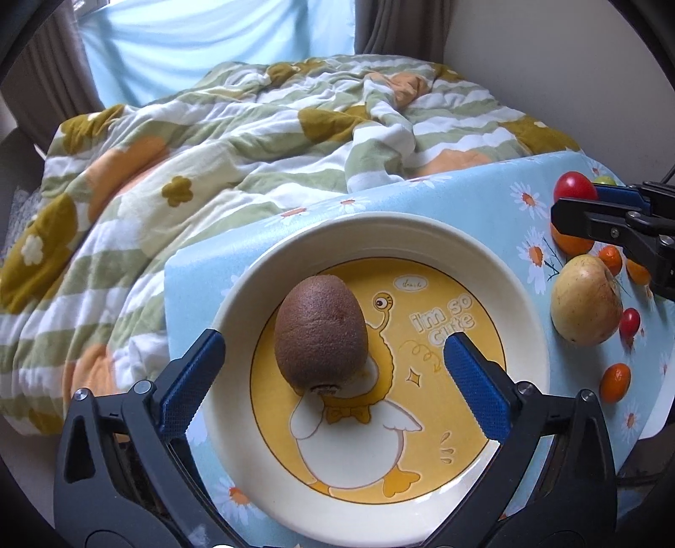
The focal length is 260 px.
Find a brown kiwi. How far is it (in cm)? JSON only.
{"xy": [319, 330], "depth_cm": 11.9}
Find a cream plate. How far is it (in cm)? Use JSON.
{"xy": [364, 449], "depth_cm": 11.8}
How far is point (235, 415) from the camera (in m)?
0.115
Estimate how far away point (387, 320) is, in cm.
15.8
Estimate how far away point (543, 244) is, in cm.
19.4
